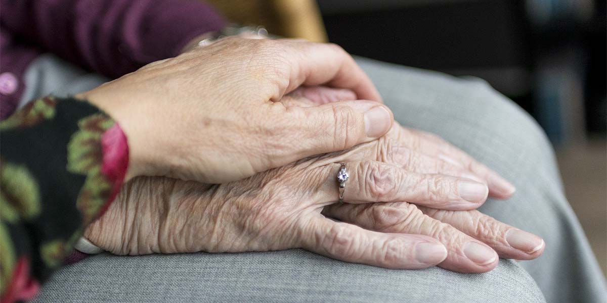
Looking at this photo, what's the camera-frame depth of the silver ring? 35.5 centimeters.
